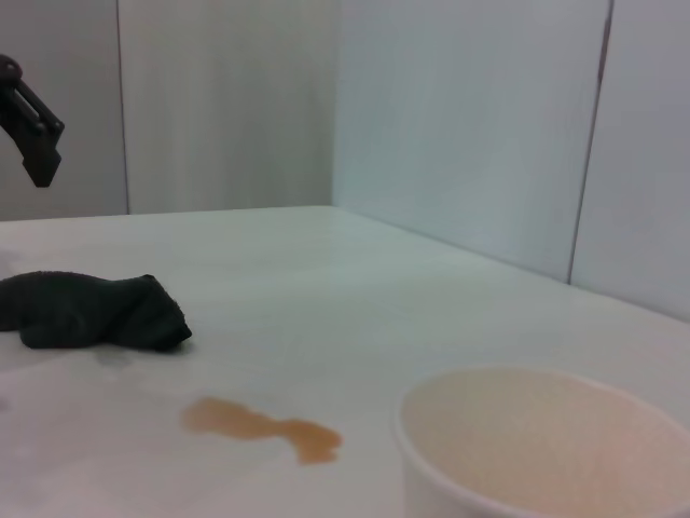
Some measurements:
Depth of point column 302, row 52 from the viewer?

approximately 119.7 centimeters

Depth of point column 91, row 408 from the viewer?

approximately 31.7 centimeters

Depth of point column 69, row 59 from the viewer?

approximately 152.5 centimeters

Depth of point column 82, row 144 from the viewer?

approximately 163.2 centimeters

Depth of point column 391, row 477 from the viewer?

approximately 27.4 centimeters

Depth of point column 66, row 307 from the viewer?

approximately 37.0 centimeters

